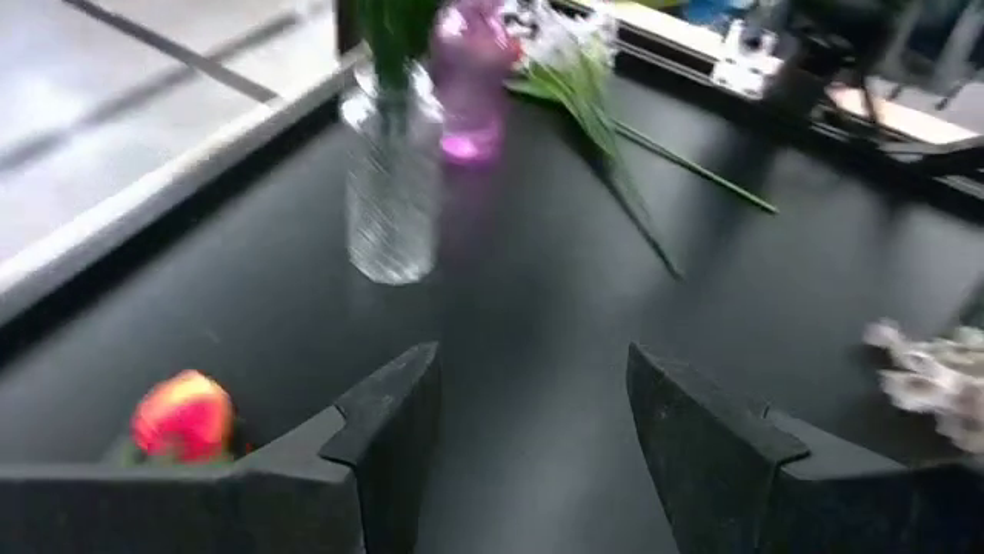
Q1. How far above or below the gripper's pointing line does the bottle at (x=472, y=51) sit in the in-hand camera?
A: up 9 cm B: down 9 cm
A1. A

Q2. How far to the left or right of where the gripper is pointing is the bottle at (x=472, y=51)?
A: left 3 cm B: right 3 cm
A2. A

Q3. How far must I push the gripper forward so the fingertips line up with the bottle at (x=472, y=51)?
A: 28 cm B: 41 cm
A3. A

